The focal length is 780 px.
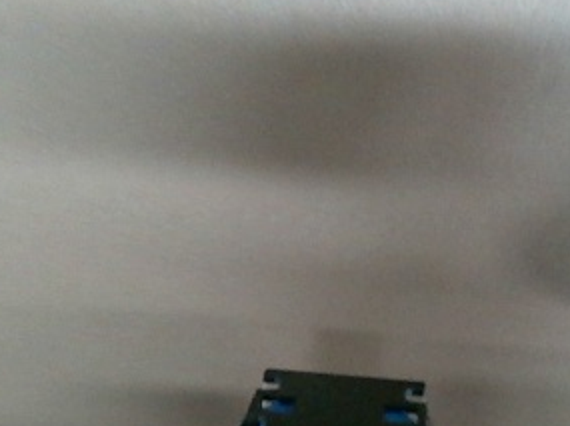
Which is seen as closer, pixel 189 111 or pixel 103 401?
pixel 189 111

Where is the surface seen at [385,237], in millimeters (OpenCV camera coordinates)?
(23, 6, 178)

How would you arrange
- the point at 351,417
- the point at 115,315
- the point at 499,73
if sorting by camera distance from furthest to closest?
the point at 115,315, the point at 499,73, the point at 351,417

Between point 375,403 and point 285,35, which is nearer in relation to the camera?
point 375,403

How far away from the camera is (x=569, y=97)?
0.164m

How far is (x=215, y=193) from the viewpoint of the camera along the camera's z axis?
18.2cm

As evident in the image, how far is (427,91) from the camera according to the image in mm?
169

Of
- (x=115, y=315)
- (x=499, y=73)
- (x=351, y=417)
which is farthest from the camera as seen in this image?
(x=115, y=315)

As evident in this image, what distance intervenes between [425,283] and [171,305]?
6.1 centimetres

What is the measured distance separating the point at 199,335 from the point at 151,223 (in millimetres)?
29

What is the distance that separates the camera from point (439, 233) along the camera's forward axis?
17.6 cm

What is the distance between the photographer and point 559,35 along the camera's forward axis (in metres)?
0.161

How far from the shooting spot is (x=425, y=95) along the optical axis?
0.555 ft

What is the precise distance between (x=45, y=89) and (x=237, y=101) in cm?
4.3

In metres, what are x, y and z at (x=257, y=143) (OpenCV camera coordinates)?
(-0.006, -0.016, 0.178)

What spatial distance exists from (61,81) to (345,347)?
8.9cm

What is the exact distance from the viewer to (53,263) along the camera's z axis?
192mm

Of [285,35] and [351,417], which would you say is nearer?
[351,417]

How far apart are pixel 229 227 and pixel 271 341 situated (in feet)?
0.098

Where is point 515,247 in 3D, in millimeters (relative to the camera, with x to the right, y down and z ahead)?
(53, 8, 174)

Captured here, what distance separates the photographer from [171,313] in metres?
0.191

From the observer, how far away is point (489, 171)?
0.171m
